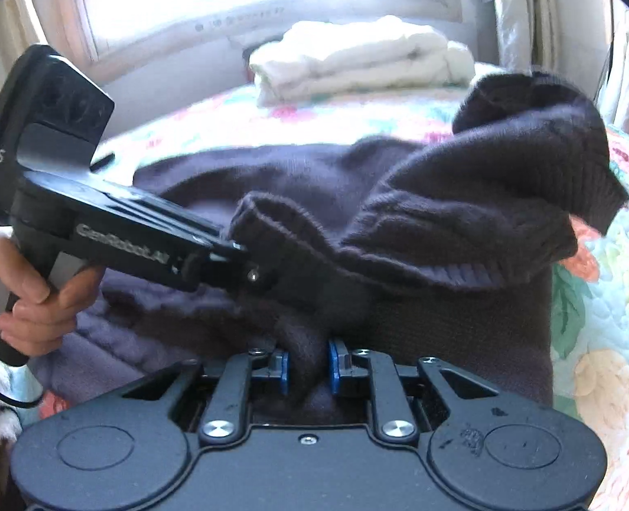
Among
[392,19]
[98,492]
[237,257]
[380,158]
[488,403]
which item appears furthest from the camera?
[392,19]

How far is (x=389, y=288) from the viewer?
0.454 feet

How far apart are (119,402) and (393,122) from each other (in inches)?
17.91

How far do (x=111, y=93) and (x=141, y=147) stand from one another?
0.595 m

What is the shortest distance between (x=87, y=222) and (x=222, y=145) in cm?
40.1

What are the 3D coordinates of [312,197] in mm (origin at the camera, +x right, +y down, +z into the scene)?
(-1, -45, 234)

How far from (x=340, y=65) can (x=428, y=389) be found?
22.78 inches

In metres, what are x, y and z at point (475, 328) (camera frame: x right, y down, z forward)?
(0.078, 0.034, 0.129)

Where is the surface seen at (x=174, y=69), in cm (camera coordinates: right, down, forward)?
(-49.9, -68.5, 86.8)

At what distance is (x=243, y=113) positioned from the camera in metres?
0.549

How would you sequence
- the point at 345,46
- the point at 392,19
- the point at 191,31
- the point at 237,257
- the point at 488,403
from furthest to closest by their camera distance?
the point at 191,31, the point at 392,19, the point at 345,46, the point at 237,257, the point at 488,403

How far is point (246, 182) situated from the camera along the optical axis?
26.3 cm

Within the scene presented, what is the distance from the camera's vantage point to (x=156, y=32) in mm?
766

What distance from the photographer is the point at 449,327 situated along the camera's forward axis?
0.431 feet

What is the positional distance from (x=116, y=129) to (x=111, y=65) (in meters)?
0.266

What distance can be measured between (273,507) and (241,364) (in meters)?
0.052

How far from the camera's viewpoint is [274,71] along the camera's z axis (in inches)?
18.84

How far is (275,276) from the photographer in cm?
12.4

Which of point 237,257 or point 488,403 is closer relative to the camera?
point 488,403

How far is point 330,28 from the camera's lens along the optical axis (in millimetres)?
575

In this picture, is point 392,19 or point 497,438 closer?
point 497,438

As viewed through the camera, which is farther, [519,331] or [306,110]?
[306,110]

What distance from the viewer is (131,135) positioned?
65.9 centimetres
